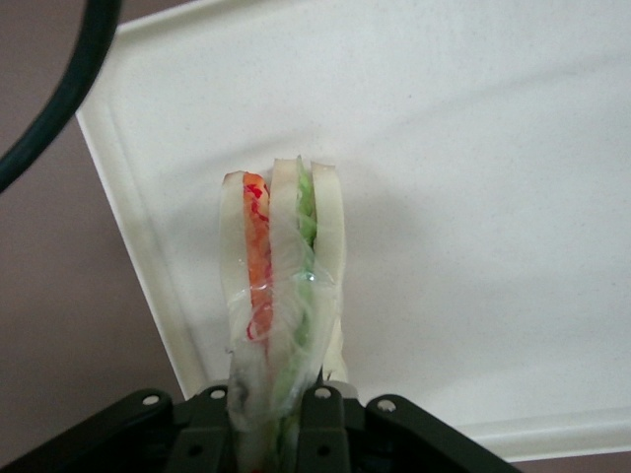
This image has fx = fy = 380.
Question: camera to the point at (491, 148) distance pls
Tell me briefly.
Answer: It's 18.1 cm away.

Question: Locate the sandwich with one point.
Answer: (281, 296)

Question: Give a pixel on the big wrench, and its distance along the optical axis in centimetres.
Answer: This photo doesn't show any big wrench.

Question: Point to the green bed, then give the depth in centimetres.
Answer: This photo doesn't show any green bed.

